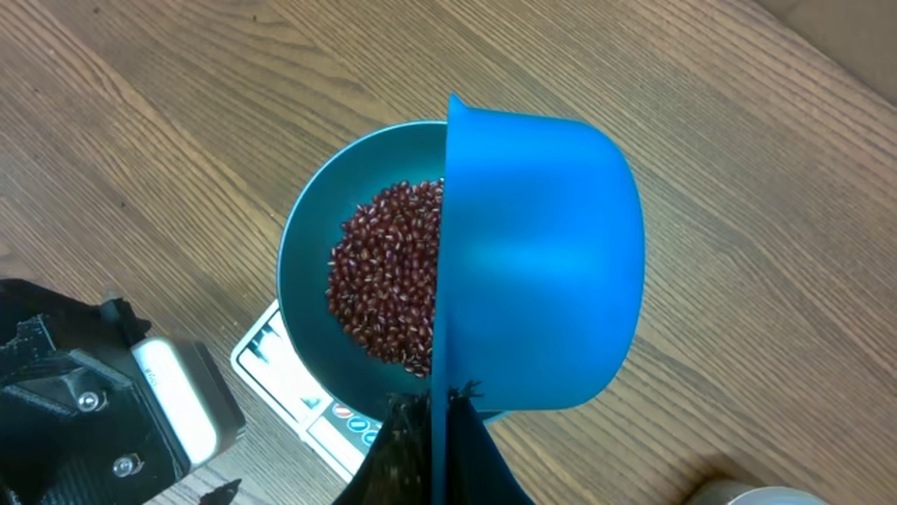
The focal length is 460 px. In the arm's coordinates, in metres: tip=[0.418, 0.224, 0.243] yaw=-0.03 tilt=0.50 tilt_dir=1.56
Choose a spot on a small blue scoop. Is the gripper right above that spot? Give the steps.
Small blue scoop: at (540, 278)
Going straight down, the gripper lands at: (450, 322)
Gap right in the picture ≈ 0.020 m
Gap up in the picture ≈ 0.029 m
Picture right, in the arm's axes = (cos(yaw), sin(yaw)) = (cos(-0.03), sin(-0.03)) = (1.000, -0.030)
Picture up, in the arm's axes = (-sin(yaw), cos(yaw)) = (0.030, 1.000)
Move = gap right × picture right + gap up × picture up = 0.020 × (1.000, -0.030) + 0.029 × (0.030, 1.000) = (0.021, 0.028) m
New position = tip + move = (0.418, 0.224) + (0.021, 0.028) = (0.439, 0.252) m
Distance to move = √(0.021² + 0.028²) = 0.035 m
Lined up (within 0.02 m)? 0.035 ≥ 0.02, so no
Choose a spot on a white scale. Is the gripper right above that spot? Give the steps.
White scale: at (328, 425)
Going straight down, the gripper lands at: (450, 322)
Gap right in the picture ≈ -0.087 m
Gap up in the picture ≈ -0.073 m
Picture right, in the arm's axes = (cos(yaw), sin(yaw)) = (cos(-0.03), sin(-0.03)) = (1.000, -0.030)
Picture up, in the arm's axes = (-sin(yaw), cos(yaw)) = (0.030, 1.000)
Move = gap right × picture right + gap up × picture up = -0.087 × (1.000, -0.030) + (-0.073) × (0.030, 1.000) = (-0.089, -0.070) m
New position = tip + move = (0.418, 0.224) + (-0.089, -0.070) = (0.329, 0.154) m
Distance to move = √((-0.089)² + (-0.070)²) = 0.113 m
Lined up (within 0.02 m)? 0.113 ≥ 0.02, so no
